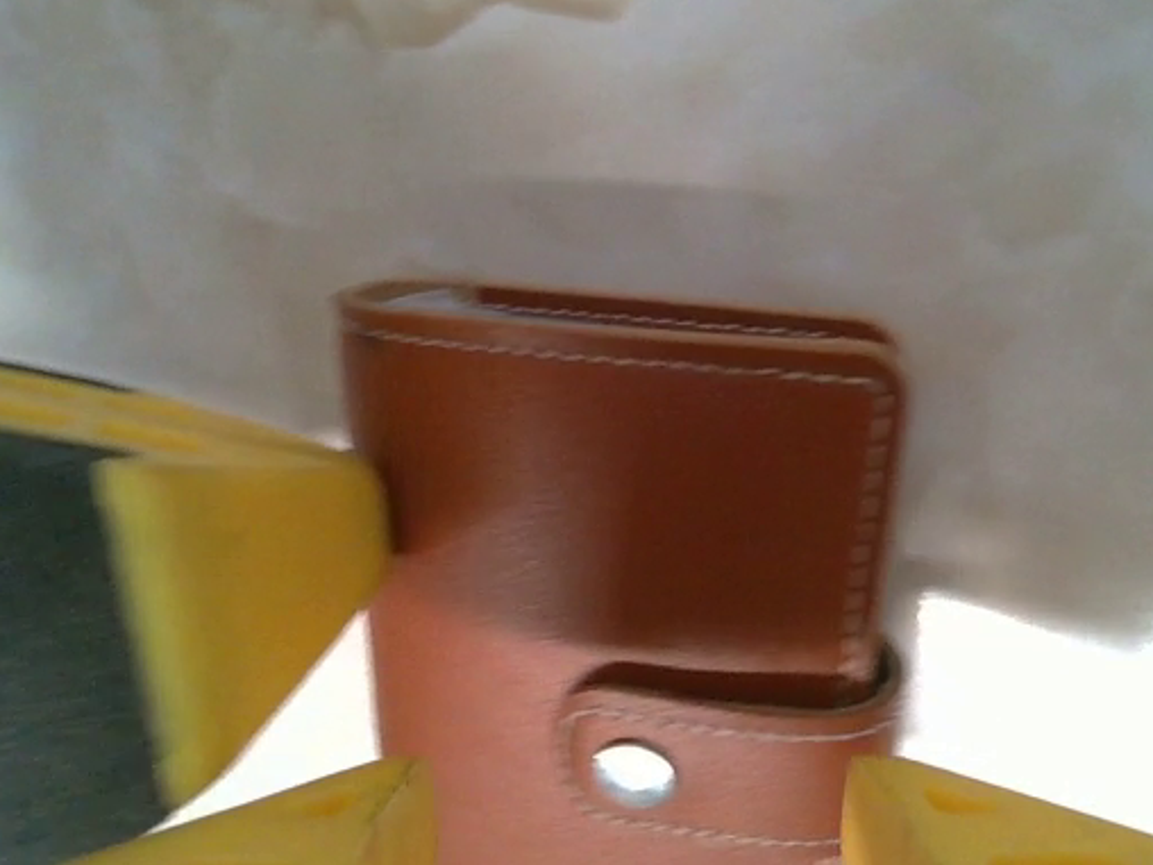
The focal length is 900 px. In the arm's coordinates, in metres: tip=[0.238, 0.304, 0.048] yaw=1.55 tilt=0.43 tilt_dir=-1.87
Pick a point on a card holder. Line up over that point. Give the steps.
Card holder: at (634, 589)
Going straight down, the gripper lands at: (687, 724)
Offset right in the picture ~ -0.006 m
Offset up in the picture ~ 0.016 m
Picture right, in the arm's axes = (cos(yaw), sin(yaw)) = (cos(1.55), sin(1.55)) = (0.021, 1.000)
Picture up, in the arm's axes = (-sin(yaw), cos(yaw)) = (-1.000, 0.021)
Move = offset right * picture right + offset up * picture up = -0.006 * (0.021, 1.000) + 0.016 * (-1.000, 0.021) = (-0.016, -0.006) m
Target = tip + move = (0.238, 0.304) + (-0.016, -0.006) = (0.222, 0.298) m
Distance to move = sqrt((-0.016)**2 + (-0.006)**2) = 0.017 m
Lined up before the move (within 0.02 m)? 0.017 < 0.02, so yes
